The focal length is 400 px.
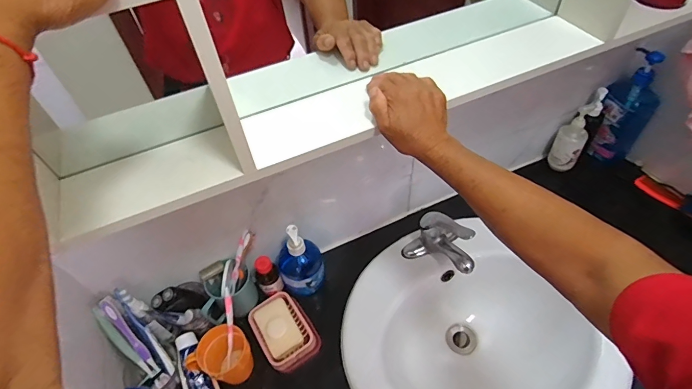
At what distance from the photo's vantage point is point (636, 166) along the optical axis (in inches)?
36.40

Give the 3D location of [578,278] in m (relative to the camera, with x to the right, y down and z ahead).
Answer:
(0.221, 0.080, 0.375)

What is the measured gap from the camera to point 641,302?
12.05 inches

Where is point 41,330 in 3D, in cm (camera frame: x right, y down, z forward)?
(-14.8, 6.6, 19.2)

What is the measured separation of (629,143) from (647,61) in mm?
189

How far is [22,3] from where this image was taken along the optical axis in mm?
226

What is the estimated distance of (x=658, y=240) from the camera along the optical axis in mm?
848

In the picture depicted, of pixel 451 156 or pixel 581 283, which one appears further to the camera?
pixel 451 156

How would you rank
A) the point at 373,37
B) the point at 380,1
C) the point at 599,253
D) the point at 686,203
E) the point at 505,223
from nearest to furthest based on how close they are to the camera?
the point at 599,253 < the point at 505,223 < the point at 373,37 < the point at 686,203 < the point at 380,1

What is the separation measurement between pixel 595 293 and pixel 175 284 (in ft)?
2.048

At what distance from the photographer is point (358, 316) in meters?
0.751

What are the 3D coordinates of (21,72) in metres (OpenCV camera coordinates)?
(-0.178, -0.067, 0.217)

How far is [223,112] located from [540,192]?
0.334 m

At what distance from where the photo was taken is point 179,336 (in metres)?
0.687

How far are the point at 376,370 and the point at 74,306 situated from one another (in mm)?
486

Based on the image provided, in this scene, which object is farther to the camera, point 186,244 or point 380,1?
point 380,1

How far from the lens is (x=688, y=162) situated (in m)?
0.859

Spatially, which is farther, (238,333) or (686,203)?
(686,203)

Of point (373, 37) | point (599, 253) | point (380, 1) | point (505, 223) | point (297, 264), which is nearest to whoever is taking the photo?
point (599, 253)

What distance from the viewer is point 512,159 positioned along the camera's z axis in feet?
3.183

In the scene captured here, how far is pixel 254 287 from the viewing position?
0.753 m

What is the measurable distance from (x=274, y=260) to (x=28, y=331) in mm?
580

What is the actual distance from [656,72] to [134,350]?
1.095 meters
